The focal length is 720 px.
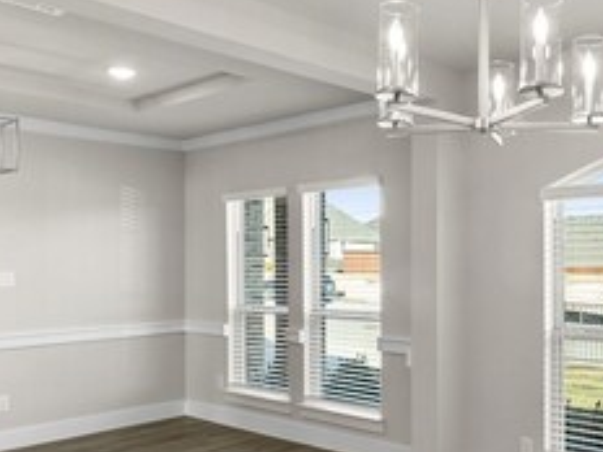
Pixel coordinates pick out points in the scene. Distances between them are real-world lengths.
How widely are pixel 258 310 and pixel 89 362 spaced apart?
5.17 feet

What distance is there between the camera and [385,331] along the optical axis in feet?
17.5

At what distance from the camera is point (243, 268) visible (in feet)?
22.8

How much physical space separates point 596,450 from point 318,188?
3.14 meters

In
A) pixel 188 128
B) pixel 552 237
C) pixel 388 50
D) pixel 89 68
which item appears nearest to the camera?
pixel 388 50

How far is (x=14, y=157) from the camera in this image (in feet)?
19.5

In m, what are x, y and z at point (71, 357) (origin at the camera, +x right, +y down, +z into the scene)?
(-1.90, 1.18, 6.91)

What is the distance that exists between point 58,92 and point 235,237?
1.93m

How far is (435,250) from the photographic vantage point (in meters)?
4.41

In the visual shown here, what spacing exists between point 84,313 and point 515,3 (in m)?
5.05

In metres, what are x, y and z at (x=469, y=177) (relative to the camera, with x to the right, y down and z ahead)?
(1.09, -0.31, 4.52)

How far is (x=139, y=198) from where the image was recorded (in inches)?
291

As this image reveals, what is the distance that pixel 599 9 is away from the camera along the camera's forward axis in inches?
130

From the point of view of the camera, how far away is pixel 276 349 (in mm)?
6501

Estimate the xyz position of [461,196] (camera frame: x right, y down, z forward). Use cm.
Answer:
(104, -19, 451)

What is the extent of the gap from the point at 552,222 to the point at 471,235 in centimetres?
59

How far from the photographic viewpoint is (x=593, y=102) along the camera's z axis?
2021 millimetres

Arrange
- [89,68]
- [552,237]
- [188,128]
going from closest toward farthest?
[552,237], [89,68], [188,128]

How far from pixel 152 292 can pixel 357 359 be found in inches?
100

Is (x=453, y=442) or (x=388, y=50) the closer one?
(x=388, y=50)

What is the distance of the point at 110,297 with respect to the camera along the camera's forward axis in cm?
721

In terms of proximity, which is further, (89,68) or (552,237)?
(89,68)

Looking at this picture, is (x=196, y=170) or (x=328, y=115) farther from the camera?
(x=196, y=170)
